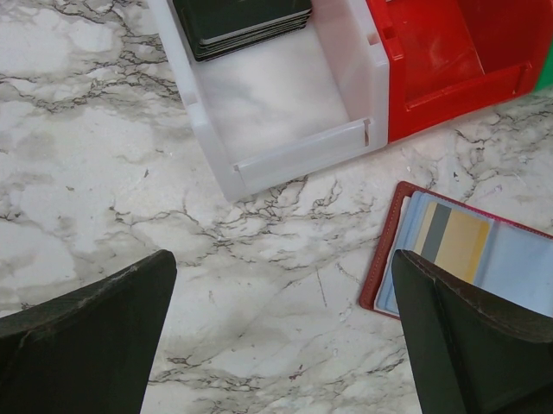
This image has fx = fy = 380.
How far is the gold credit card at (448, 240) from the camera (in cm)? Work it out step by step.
True size ≈ 5.3 cm
Opposite edges: (420, 231), (482, 252)
Size in pixels = √((482 - 420)² + (252 - 231)²) = 65 px
Distance = focal length × true size / size in pixels = 380 × 5.3 / 65 = 31.0 cm
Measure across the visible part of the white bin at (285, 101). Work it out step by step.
True size ≈ 11.9 cm
Opposite edges: (183, 103), (378, 35)
Size in pixels = √((378 - 183)² + (103 - 35)²) = 207 px
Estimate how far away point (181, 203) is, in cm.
28.0
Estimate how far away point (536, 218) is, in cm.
30.7
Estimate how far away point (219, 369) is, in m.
0.278
